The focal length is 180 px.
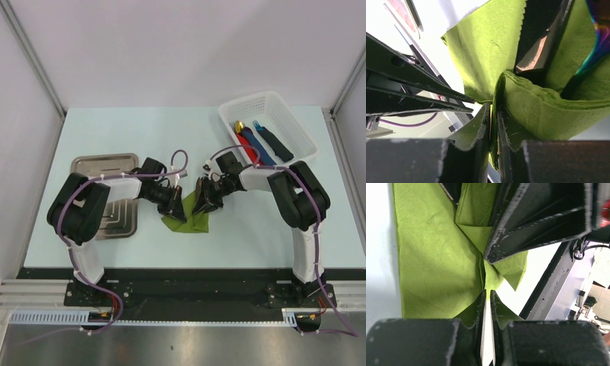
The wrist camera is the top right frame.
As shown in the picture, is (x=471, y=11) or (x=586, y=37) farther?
(x=471, y=11)

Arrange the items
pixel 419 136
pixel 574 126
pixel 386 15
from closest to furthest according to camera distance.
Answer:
1. pixel 574 126
2. pixel 386 15
3. pixel 419 136

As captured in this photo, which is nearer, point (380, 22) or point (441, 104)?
point (441, 104)

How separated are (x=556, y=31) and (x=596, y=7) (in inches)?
0.72

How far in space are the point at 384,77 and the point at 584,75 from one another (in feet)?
0.424

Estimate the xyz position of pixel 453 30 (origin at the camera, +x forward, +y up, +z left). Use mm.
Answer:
(174, 58, 32)

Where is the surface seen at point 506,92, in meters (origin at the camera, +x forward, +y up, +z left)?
(0.132, -0.001, -0.013)

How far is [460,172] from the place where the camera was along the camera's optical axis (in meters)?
0.053

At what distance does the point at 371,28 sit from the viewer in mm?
644

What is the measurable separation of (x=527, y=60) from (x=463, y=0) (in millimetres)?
68

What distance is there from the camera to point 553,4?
0.067 meters

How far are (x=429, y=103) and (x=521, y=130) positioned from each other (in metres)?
0.092

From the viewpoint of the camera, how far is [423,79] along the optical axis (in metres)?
0.150

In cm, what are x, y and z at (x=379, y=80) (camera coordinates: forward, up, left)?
(13.2, 0.8, 7.7)

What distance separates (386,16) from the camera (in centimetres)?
63.2

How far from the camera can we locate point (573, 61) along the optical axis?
0.075 meters

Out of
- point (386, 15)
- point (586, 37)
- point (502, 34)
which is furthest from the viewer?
point (386, 15)

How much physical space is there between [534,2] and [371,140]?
0.073 m

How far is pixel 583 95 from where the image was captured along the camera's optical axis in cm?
7.9

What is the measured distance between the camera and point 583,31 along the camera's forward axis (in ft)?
0.209

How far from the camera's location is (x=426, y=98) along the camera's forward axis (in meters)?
0.154

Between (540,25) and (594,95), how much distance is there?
0.037 metres

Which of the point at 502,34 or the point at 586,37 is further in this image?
the point at 502,34
